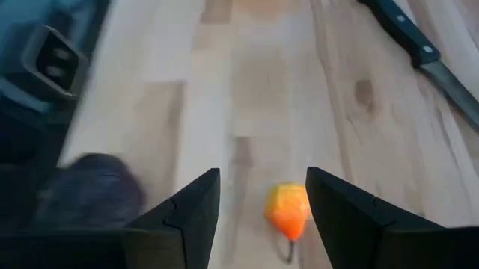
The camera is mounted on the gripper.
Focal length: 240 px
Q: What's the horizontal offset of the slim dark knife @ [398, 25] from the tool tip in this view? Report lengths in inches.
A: right by 5.1 in
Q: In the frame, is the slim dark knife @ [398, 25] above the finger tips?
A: yes
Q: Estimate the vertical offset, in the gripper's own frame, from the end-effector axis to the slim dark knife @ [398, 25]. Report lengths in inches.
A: up by 2.9 in
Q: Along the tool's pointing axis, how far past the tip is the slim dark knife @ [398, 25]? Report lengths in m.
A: ~0.146 m
